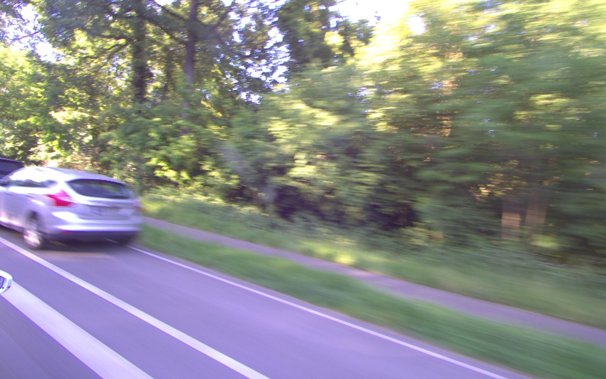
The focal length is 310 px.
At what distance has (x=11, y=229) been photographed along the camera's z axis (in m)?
6.13

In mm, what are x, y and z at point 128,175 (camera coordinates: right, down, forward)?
(-11949, -1448, 21131)

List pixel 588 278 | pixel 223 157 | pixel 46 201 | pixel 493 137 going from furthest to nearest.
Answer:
pixel 223 157, pixel 588 278, pixel 493 137, pixel 46 201

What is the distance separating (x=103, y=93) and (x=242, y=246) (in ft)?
51.5

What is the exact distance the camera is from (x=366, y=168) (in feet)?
36.1

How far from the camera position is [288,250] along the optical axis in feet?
31.8

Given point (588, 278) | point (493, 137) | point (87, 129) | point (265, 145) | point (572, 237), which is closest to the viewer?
point (493, 137)

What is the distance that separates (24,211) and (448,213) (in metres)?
10.4

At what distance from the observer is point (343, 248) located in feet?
30.1

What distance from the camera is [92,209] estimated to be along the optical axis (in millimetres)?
5717

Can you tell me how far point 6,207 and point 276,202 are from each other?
8.53m

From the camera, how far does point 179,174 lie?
19319mm

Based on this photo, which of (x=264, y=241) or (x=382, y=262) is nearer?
(x=382, y=262)

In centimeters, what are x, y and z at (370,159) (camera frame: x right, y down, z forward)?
(199, -111, 936)

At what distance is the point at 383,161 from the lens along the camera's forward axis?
37.8 ft

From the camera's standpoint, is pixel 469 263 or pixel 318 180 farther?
pixel 318 180

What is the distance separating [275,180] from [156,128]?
8.42 meters

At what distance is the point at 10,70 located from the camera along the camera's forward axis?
26.5 m

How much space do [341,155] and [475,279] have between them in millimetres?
4859

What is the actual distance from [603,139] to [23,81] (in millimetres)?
35686

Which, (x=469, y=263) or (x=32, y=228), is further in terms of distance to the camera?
(x=469, y=263)

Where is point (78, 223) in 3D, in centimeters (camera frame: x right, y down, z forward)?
(-397, 43, 548)

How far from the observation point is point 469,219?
938cm
